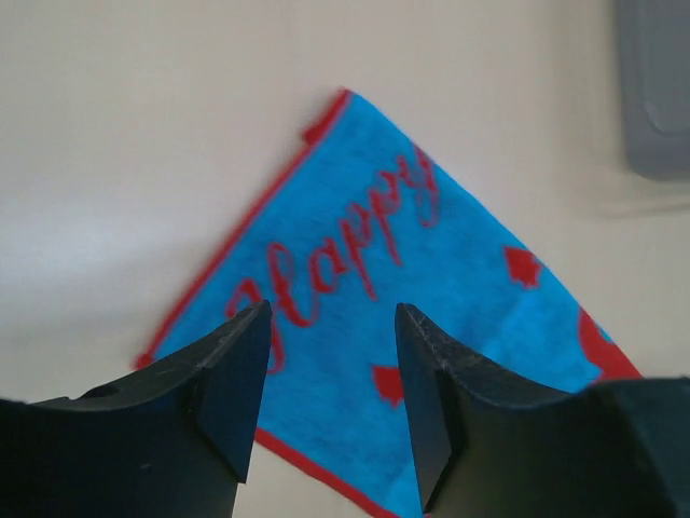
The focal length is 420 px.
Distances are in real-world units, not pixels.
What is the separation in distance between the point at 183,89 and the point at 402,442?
0.768ft

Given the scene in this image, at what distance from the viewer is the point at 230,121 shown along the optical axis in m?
0.23

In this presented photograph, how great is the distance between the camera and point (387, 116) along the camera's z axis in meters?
0.26

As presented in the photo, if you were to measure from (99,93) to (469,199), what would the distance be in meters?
0.22

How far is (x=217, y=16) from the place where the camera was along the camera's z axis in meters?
0.23

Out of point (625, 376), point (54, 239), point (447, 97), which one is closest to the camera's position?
point (54, 239)

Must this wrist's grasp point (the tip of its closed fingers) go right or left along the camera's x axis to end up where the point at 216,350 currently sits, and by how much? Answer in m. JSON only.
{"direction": "left", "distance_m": 0.023}

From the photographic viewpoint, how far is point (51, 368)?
209 millimetres

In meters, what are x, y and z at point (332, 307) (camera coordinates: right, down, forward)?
(-0.009, 0.024, 0.245)

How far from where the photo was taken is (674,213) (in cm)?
33.0

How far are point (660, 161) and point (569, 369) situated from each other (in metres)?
0.17

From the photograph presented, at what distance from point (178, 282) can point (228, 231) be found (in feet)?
0.12

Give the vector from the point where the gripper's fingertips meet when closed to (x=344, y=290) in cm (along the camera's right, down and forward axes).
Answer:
(0.4, -0.1, 9.7)

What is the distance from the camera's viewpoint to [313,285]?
0.24 meters

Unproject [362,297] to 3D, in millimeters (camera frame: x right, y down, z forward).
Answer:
(9, 19, 250)

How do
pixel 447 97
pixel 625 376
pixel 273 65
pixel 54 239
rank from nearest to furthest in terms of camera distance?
1. pixel 54 239
2. pixel 273 65
3. pixel 447 97
4. pixel 625 376

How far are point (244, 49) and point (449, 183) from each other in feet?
0.47

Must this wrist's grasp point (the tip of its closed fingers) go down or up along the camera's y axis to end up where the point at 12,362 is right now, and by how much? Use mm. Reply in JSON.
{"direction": "down", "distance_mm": 31}

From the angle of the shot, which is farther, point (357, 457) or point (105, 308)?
point (357, 457)

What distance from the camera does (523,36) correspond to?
28.1 cm

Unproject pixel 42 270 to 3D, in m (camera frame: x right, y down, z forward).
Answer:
(-0.151, 0.003, 0.206)

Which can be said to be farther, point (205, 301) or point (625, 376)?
point (625, 376)

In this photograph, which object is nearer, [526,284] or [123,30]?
[123,30]

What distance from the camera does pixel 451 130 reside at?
268 mm

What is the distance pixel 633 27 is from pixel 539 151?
0.407 ft

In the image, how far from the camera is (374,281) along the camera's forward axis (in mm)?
252

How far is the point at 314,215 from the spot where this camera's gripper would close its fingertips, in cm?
10.2
